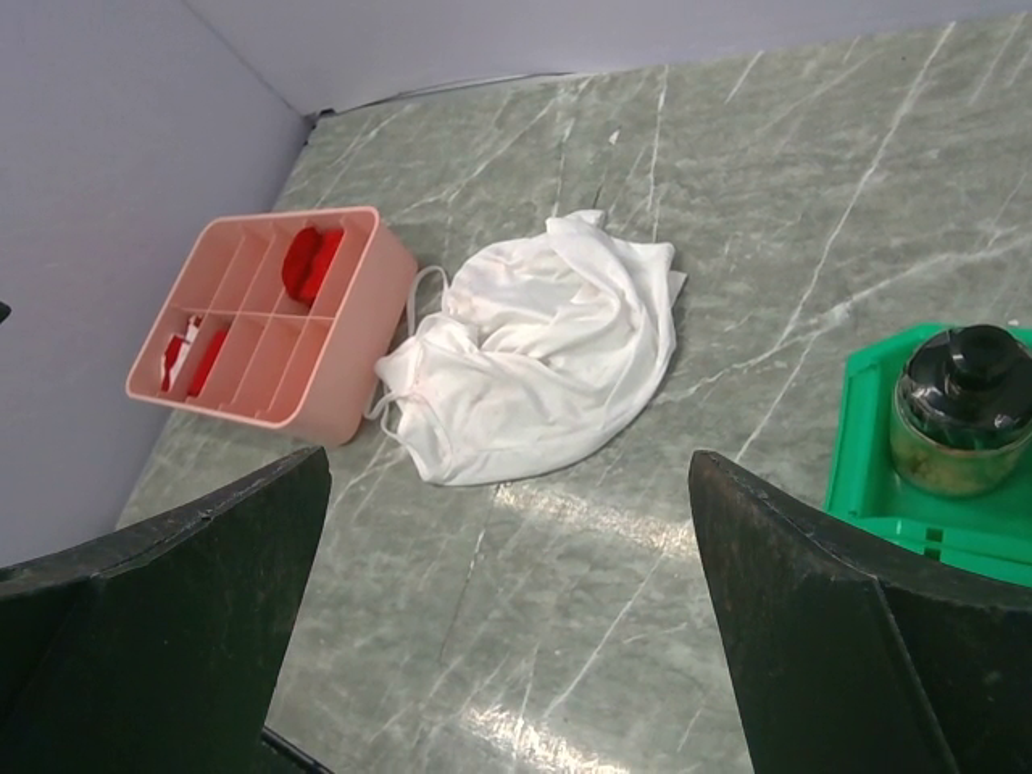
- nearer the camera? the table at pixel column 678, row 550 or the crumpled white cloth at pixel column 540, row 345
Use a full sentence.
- Of the crumpled white cloth at pixel column 540, row 345 and the table at pixel column 678, row 550, the one nearer the lens is the table.
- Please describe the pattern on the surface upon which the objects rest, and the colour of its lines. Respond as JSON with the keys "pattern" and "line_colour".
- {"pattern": "marble-like veining", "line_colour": "white"}
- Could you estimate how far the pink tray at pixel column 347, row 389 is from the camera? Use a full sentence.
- The estimated depth of the pink tray at pixel column 347, row 389 from the camera is 24 inches.
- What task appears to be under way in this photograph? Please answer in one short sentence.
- A gripper appears to be positioned to handle the crumpled cloth, although the exact task is not certain.
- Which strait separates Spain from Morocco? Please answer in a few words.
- The Strait of Gibraltar
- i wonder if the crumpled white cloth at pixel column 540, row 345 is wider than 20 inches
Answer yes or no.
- No.
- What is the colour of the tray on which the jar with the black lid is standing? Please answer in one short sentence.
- The tray beneath the jar is green.
